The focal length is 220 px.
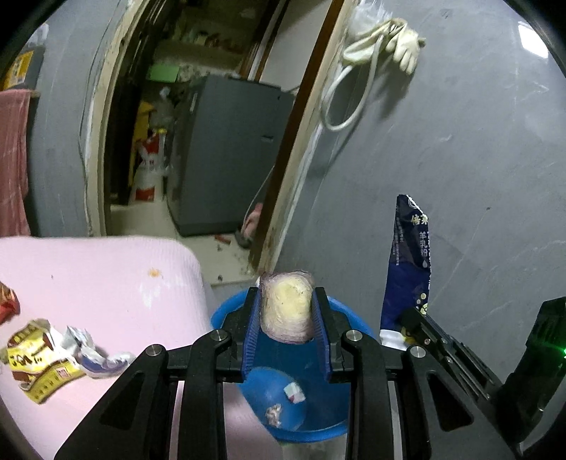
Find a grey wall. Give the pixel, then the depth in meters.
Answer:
(460,159), 0.410 meters

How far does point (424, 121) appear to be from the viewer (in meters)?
0.480

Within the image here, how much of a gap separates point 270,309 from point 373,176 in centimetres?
67.0

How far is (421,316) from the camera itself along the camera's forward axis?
0.460ft

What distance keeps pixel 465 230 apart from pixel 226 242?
3.636ft

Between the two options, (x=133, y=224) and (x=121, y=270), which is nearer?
(x=121, y=270)

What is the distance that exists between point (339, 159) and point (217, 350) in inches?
32.33

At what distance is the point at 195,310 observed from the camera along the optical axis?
183mm

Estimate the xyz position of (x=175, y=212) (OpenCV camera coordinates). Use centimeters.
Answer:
(-59.8, -14.4, 108.5)

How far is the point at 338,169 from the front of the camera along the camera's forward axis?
0.785m

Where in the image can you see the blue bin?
(340,421)

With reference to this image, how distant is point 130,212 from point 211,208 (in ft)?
1.979

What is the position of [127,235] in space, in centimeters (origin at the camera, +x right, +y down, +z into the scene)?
(-85.7, -1.3, 95.9)

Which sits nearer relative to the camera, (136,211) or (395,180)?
(395,180)

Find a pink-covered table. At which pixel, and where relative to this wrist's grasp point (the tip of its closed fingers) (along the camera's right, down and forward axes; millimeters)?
(106,283), offset (-177, 10, 28)

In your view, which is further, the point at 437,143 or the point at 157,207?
the point at 157,207

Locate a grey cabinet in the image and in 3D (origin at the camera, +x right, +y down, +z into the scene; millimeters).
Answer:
(226, 152), at (-278, -413, 966)

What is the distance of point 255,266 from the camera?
1.045 metres

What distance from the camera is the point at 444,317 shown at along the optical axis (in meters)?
0.458

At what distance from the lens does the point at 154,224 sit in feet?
3.686

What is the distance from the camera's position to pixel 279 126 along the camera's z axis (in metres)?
1.048

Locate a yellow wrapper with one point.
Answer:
(39, 364)
